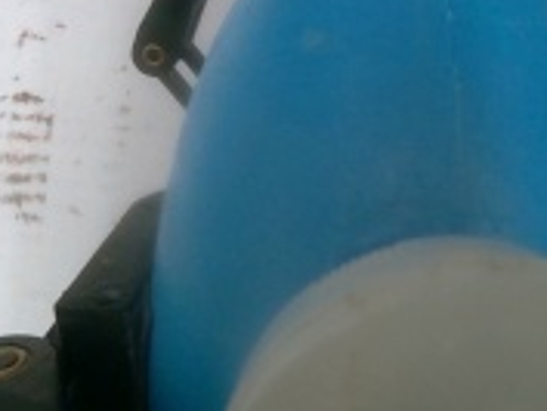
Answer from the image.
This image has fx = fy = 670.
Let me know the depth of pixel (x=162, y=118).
It's 37.7 centimeters away.
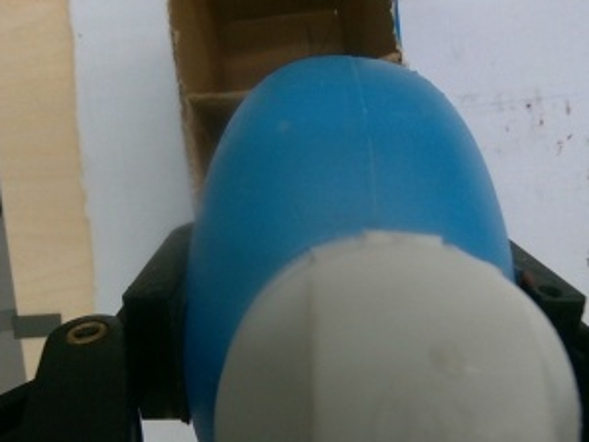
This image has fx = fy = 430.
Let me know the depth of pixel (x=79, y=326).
It's 8.0 centimeters away.
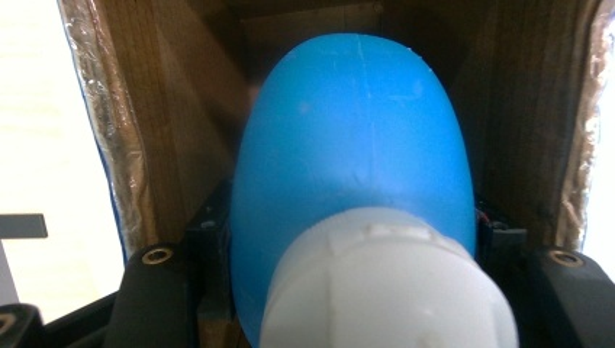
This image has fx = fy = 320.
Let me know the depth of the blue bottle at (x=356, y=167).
It's 7.0 centimeters away.
